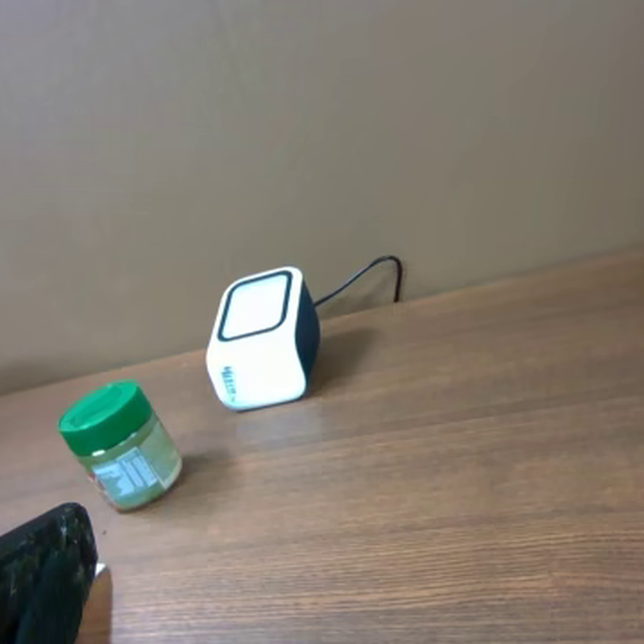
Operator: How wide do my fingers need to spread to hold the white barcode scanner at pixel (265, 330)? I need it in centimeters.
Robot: Around 10.7 cm, I'd say.
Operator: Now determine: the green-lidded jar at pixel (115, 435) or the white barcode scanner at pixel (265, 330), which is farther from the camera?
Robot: The more distant is the white barcode scanner.
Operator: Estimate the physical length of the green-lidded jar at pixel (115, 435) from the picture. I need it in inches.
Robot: It measures roughly 3.8 in.
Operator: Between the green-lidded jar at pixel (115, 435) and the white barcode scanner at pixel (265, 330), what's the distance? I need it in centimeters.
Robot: It's about 15.4 cm.
